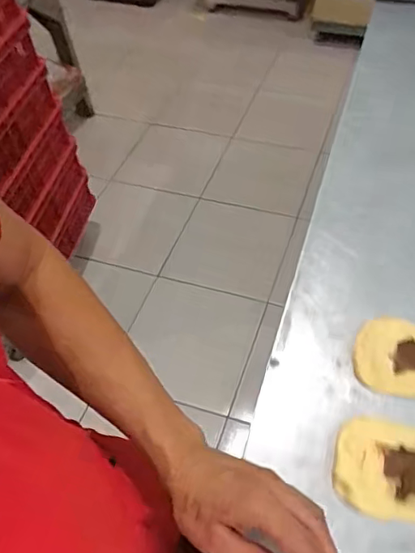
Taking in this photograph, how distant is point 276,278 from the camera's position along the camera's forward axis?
1.845 m

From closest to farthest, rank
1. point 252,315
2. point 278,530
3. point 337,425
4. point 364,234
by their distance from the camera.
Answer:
point 278,530 < point 337,425 < point 364,234 < point 252,315

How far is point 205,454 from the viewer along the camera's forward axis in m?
0.475

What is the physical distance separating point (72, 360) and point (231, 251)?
1.566 metres

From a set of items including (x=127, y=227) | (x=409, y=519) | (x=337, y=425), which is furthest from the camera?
(x=127, y=227)

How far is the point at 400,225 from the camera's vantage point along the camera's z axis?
0.748m

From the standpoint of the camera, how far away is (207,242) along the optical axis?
2066 mm

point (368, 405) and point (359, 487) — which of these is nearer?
point (359, 487)

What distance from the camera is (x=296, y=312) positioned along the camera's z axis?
2.149ft

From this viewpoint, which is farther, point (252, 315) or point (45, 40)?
point (45, 40)

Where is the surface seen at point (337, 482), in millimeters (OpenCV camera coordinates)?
(134, 209, 531)

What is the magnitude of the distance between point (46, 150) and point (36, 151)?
3.8cm

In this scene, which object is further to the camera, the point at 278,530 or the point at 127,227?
the point at 127,227

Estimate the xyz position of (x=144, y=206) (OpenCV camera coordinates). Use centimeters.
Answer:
(-26.5, -30.2, 218.5)

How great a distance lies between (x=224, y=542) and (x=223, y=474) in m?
0.051

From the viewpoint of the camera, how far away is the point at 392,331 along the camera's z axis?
2.026 ft

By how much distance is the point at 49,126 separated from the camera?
5.039 feet

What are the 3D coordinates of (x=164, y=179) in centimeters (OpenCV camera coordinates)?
(-18.4, -42.3, 219.1)

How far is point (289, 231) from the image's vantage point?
1.901 meters

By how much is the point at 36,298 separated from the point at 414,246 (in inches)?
20.48

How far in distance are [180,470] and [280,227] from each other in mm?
1534

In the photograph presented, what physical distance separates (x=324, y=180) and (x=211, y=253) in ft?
3.988

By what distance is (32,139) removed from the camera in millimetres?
1505
